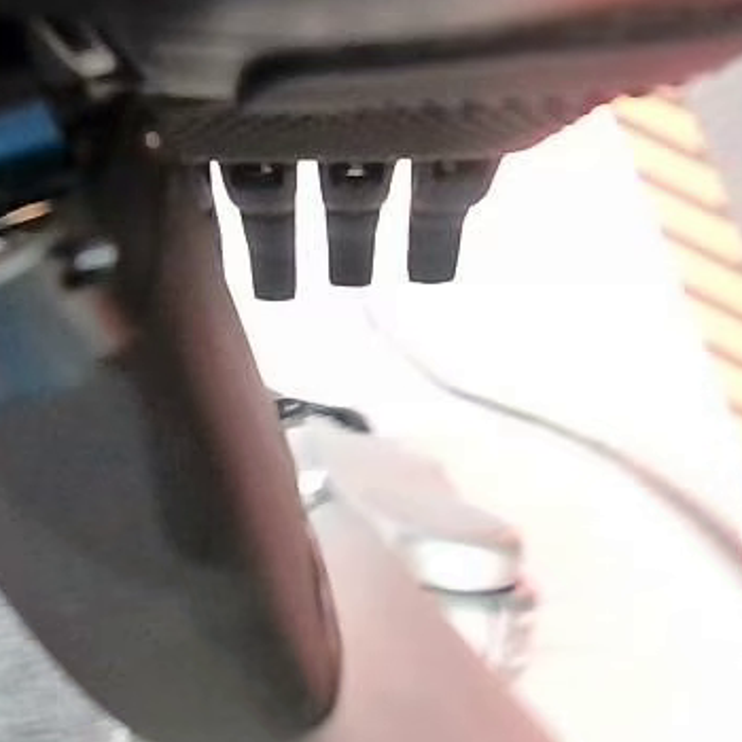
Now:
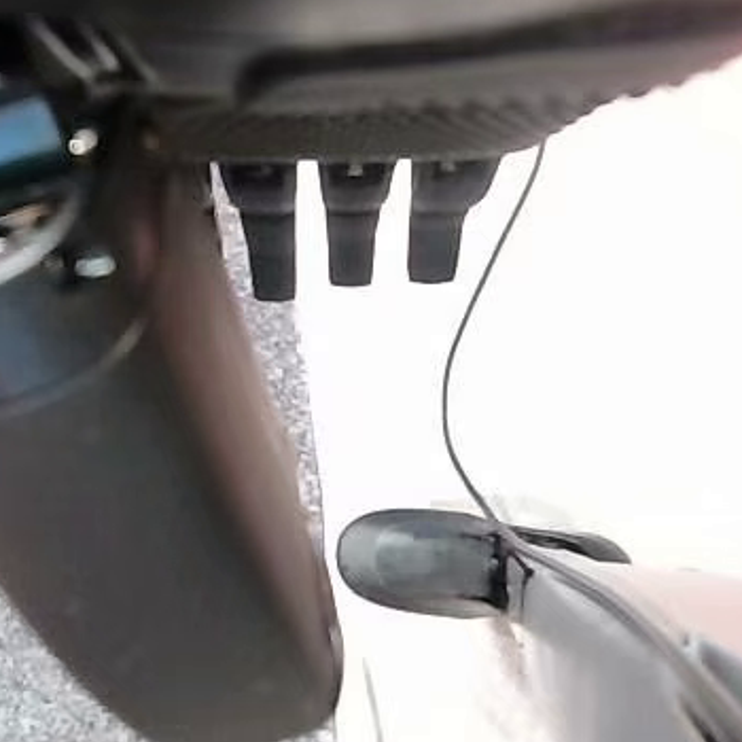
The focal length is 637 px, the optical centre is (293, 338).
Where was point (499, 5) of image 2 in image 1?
on the gripper
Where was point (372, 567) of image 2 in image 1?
hidden
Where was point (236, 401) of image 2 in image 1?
on the gripper
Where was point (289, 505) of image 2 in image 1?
on the gripper
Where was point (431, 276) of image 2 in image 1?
on the gripper
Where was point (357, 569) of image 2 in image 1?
hidden
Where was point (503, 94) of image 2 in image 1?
on the gripper
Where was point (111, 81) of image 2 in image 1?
on the gripper
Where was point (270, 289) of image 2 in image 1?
on the gripper
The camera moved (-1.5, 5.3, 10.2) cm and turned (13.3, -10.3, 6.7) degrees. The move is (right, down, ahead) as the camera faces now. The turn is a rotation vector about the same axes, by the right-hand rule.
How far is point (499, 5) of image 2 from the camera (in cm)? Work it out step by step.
In image 1: it moves with the camera, so can't triangulate
Estimated depth ≈ 5.0 cm
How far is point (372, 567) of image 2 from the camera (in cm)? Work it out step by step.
In image 1: hidden, so can't triangulate
Estimated depth ≈ 44.2 cm
